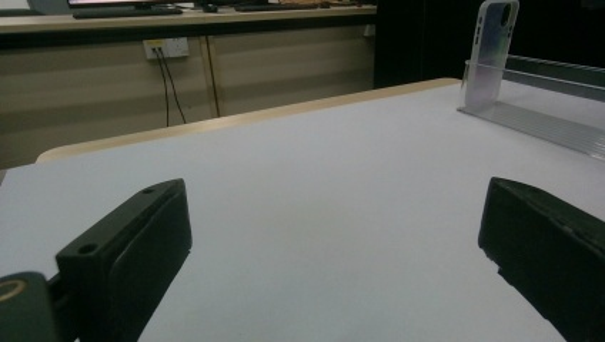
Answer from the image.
A straight line from the case at (491, 49) to the surface at (113, 17) would be 135 cm long.
The case at (491, 49) is at a depth of 44 cm.
The z-distance from the camera to the surface at (337, 194) is 29 cm.
